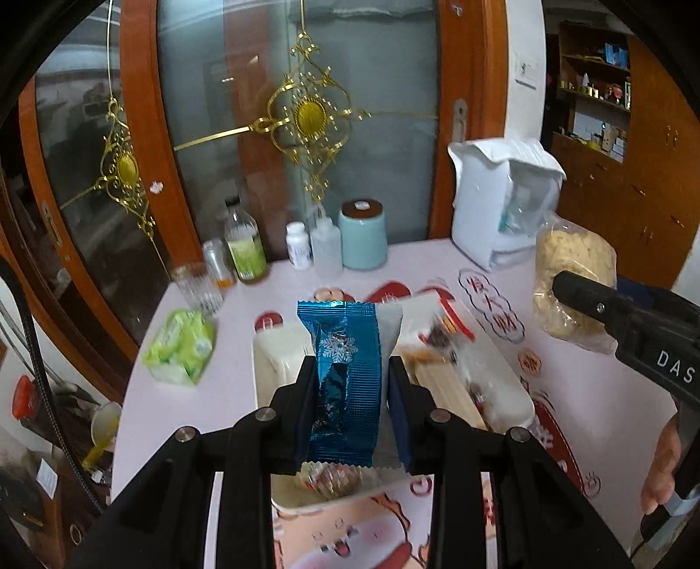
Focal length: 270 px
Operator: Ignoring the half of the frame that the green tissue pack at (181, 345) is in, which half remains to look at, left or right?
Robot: right
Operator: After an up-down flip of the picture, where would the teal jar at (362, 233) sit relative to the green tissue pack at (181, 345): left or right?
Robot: right
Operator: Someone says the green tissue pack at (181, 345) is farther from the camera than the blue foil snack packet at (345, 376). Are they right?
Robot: yes
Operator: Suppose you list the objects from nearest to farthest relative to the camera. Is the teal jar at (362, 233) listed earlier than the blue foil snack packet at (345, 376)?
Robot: no
